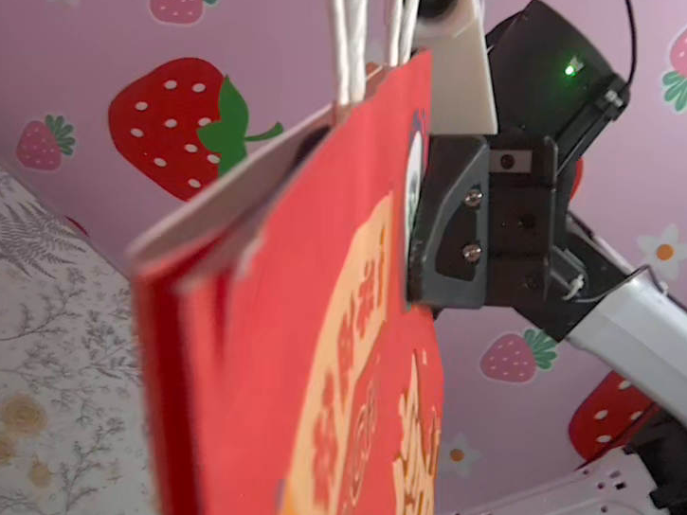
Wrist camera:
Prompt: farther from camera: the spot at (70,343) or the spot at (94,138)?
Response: the spot at (94,138)

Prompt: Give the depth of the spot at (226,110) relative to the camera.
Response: 741 mm

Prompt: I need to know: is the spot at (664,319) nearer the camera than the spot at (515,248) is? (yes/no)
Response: no

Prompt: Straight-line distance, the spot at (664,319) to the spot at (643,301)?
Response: 21 mm

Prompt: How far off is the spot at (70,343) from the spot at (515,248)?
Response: 505 mm

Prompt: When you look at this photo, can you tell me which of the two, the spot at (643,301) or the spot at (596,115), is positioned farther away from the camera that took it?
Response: the spot at (643,301)

